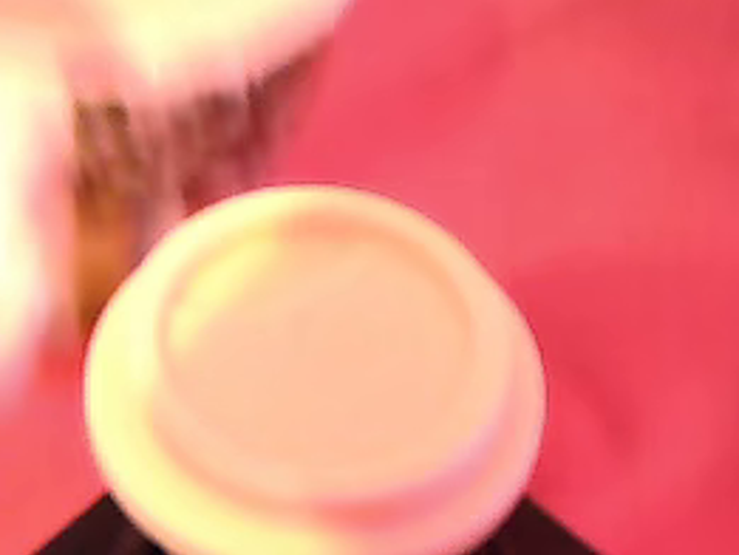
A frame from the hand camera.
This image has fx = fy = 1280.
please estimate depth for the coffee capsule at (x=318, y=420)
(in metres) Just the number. 0.094
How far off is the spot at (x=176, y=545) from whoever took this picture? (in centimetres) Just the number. 9.1
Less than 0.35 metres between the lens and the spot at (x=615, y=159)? Yes.
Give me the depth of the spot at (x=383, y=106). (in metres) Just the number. 0.256
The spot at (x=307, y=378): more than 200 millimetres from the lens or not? No.
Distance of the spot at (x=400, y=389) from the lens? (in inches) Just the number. 3.8
